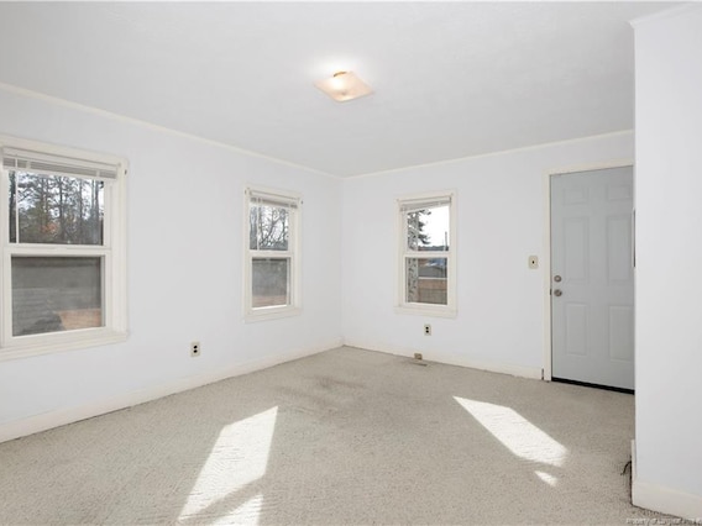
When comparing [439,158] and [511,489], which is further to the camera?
[439,158]

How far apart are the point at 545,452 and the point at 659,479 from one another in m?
0.67

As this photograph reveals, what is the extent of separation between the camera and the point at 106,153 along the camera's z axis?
3086 mm

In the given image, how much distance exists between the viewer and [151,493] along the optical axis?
2015 millimetres

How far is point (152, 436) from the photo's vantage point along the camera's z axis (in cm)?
265

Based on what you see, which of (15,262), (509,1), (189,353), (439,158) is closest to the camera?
(509,1)

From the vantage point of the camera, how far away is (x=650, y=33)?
1792 mm

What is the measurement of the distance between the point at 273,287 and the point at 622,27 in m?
3.75

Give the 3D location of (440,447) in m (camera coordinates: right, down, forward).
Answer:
(0.56, 1.16, 2.45)

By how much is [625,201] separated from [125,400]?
4.57 m

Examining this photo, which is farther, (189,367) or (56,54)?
(189,367)

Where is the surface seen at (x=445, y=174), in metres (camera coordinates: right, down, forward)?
(1.09, -1.02, 4.49)

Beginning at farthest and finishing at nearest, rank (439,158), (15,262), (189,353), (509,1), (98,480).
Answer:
(439,158) > (189,353) > (15,262) > (98,480) > (509,1)

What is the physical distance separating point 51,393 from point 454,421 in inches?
112

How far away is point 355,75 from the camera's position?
7.88 ft

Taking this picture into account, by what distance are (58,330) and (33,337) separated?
0.18 m

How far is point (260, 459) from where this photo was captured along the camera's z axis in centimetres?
232

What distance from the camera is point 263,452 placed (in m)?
2.41

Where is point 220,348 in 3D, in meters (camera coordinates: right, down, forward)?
(-1.27, 0.84, 3.88)

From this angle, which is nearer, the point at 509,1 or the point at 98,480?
the point at 509,1

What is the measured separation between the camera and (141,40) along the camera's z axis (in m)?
2.06

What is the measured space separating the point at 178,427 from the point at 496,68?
3.14 metres

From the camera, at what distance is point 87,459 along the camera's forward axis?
92.8 inches
